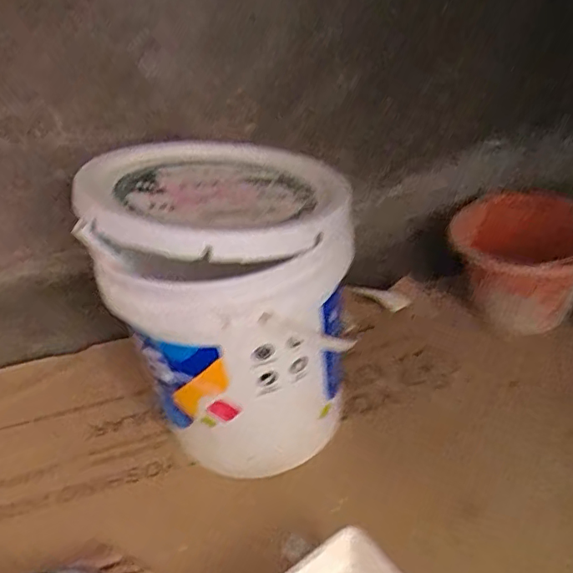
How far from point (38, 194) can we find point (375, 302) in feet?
1.921

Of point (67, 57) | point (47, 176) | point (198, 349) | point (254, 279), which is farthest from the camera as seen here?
point (47, 176)

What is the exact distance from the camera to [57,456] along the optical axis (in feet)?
2.716

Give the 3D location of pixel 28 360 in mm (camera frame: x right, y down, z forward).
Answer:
(-461, 132, 988)

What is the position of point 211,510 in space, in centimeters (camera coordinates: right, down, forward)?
(-9.9, 29.7, 73.0)

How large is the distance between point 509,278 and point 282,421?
0.426m

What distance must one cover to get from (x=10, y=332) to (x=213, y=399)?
0.503 metres

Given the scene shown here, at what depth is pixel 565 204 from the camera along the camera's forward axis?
0.907 metres

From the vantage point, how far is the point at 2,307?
3.086ft

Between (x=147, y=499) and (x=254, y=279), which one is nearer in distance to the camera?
(x=254, y=279)

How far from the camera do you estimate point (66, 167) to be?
86.3cm

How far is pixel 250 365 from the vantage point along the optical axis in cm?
61.1

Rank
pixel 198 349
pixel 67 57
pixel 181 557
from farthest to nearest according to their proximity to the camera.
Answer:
1. pixel 67 57
2. pixel 181 557
3. pixel 198 349

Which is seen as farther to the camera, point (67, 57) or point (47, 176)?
point (47, 176)

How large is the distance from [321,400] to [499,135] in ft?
1.782

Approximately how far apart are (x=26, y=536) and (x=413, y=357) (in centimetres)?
60.2

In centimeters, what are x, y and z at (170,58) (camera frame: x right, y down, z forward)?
(-17.4, -34.3, 83.1)

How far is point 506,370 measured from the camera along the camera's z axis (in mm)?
851

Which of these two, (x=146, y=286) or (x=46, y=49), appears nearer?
(x=146, y=286)

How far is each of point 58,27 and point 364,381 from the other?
66.7 centimetres

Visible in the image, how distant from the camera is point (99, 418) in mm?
878

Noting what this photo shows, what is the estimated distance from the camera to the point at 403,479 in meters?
0.747

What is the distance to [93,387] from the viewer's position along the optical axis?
37.12 inches
